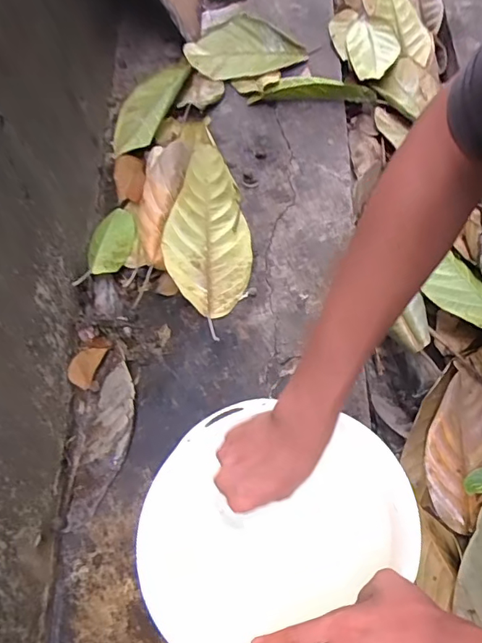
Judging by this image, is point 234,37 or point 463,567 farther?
point 234,37

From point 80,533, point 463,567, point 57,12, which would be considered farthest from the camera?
point 57,12

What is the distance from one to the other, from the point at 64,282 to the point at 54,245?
4.2 cm

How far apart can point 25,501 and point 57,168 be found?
403 mm

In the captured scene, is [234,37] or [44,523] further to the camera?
[234,37]

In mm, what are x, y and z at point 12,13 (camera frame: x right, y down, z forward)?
(-224, -308, 659)

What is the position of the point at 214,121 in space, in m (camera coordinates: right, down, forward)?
(-0.022, -0.285, 0.845)

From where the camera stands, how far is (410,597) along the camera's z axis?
1.038 ft

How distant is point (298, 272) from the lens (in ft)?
2.217

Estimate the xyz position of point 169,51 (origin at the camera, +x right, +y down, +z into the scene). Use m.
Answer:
(-0.094, -0.424, 0.961)

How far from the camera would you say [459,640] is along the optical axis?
0.269 metres

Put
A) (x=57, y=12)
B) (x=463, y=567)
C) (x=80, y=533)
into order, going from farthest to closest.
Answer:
(x=57, y=12), (x=80, y=533), (x=463, y=567)

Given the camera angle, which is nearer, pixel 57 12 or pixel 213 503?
pixel 213 503

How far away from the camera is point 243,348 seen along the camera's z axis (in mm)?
621

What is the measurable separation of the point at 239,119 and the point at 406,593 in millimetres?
732

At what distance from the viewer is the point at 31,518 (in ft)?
1.646

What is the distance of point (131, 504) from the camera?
0.537 metres

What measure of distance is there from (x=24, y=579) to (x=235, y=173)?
579 mm

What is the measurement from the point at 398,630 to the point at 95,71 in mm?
908

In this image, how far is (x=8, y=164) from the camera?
1.972ft

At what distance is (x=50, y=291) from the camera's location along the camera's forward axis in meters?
0.626

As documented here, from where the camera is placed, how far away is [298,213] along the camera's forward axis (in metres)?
0.730

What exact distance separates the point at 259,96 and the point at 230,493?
670mm
